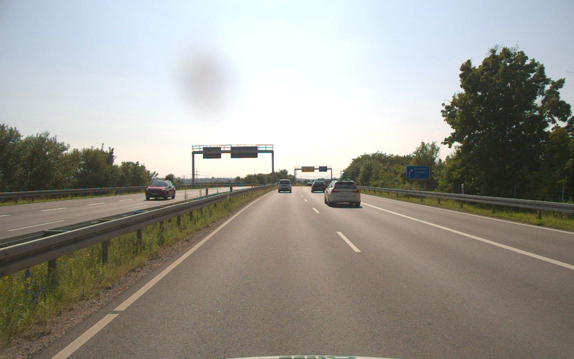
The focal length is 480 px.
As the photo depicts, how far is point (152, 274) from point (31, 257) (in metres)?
2.25

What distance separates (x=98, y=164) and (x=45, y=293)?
52.4 m

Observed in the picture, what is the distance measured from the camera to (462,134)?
98.4 feet

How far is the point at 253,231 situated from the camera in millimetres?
14035

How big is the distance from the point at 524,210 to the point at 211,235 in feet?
52.5

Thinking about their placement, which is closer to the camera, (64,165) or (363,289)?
(363,289)

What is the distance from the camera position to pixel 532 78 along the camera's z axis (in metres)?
29.5

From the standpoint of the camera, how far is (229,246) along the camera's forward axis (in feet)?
35.4

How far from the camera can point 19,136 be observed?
3886cm

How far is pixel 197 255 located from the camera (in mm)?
9557

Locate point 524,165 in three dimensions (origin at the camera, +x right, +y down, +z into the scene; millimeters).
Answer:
(12237, -528, 25333)

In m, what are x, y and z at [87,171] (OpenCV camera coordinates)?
(-22.21, -0.54, 52.50)

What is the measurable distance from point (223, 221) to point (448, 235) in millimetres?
7870

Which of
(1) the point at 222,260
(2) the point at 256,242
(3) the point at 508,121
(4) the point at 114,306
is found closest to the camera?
(4) the point at 114,306

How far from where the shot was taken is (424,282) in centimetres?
718

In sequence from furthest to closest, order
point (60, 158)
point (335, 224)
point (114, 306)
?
point (60, 158)
point (335, 224)
point (114, 306)

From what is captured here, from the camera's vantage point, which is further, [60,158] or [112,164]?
[112,164]

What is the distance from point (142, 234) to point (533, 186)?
964 inches

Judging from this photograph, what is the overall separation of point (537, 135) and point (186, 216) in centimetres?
2118

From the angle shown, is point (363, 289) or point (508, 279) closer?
point (363, 289)

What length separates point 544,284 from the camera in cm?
722

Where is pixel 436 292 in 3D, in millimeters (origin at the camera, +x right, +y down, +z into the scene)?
(1979, 1516, 6624)

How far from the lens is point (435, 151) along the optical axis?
1800 inches
